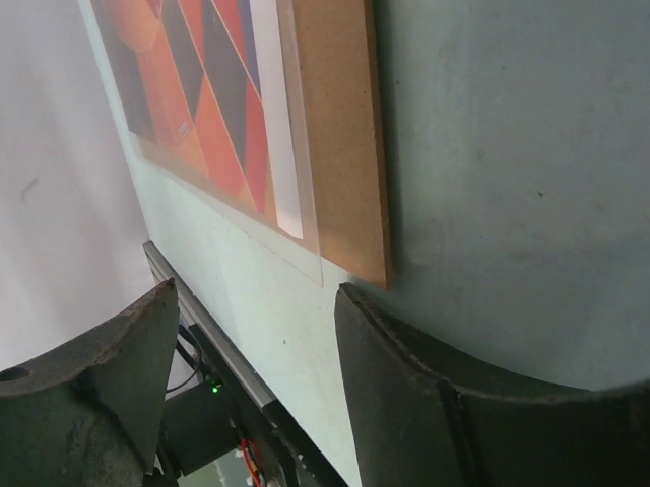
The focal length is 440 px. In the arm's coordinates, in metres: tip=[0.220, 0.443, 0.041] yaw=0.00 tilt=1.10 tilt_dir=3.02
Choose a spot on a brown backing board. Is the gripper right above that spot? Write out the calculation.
Brown backing board: at (336, 41)
Spot straight below the gripper: (318, 268)
Offset right in the picture ≈ -0.005 m (measured parallel to the ground, though from here the point appears right of the landing spot)
Offset up in the picture ≈ 0.078 m
Picture right, in the arm's axes = (cos(yaw), sin(yaw)) = (cos(0.00), sin(0.00)) = (1.000, 0.000)
Picture up, in the arm's axes = (-sin(yaw), cos(yaw)) = (0.000, 1.000)
Move = offset right × picture right + offset up × picture up = -0.005 × (1.000, 0.000) + 0.078 × (0.000, 1.000) = (-0.005, 0.078) m
Target = tip + move = (0.220, 0.443) + (-0.005, 0.078) = (0.215, 0.521) m
Length of the move = √((-0.005)² + 0.078²) = 0.078 m
Lined up (within 0.02 m)? 0.078 ≥ 0.02, so no
